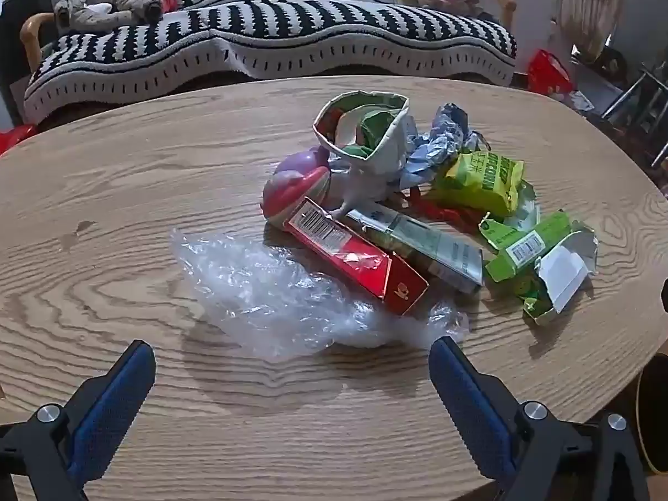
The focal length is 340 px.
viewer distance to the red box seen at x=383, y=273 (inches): 6.9
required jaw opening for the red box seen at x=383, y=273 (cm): 2.3
